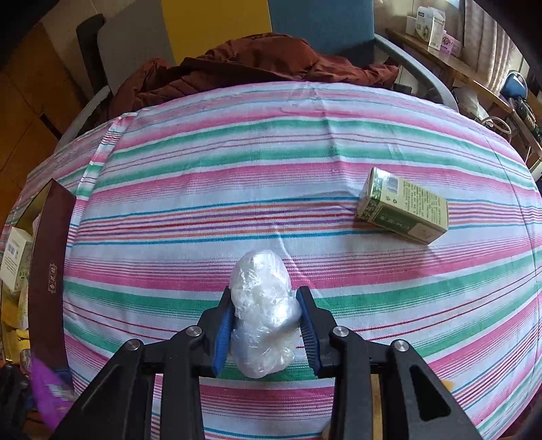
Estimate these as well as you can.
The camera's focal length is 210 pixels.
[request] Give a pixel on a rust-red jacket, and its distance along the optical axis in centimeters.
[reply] column 257, row 64, 28.3 centimeters
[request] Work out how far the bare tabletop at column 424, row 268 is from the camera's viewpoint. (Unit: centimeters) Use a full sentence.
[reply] I can't see the bare tabletop here.
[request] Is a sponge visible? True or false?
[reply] False.
